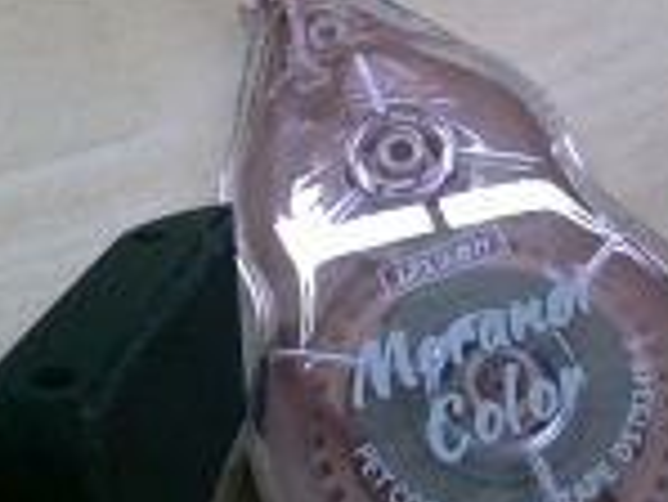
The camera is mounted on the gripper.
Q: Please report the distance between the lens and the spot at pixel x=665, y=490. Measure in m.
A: Measured from the camera, the spot at pixel x=665, y=490 is 0.083 metres away.
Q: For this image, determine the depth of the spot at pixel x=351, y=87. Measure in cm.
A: The depth of the spot at pixel x=351, y=87 is 10.0 centimetres.
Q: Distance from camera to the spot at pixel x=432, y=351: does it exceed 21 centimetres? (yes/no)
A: no
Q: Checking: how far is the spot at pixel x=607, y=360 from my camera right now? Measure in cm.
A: From the lens, the spot at pixel x=607, y=360 is about 8.6 centimetres away.
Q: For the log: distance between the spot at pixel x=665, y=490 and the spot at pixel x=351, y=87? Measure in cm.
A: The direct distance between the spot at pixel x=665, y=490 and the spot at pixel x=351, y=87 works out to 5.0 centimetres.
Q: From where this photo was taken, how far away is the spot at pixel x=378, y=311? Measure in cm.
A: The distance from the camera to the spot at pixel x=378, y=311 is 9.0 centimetres.
